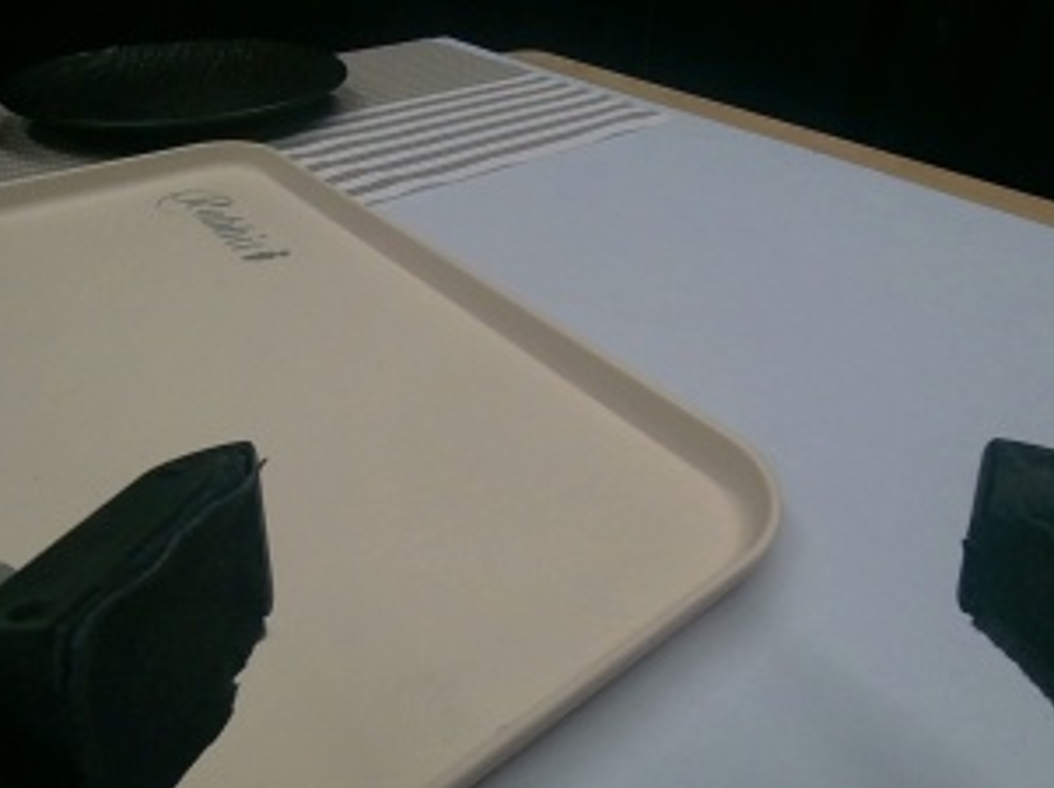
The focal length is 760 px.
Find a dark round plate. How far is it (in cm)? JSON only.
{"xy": [176, 85], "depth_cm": 50.4}
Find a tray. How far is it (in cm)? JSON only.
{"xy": [85, 323], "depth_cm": 28.3}
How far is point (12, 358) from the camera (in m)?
0.263
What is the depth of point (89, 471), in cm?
21.9
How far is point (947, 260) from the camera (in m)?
0.339
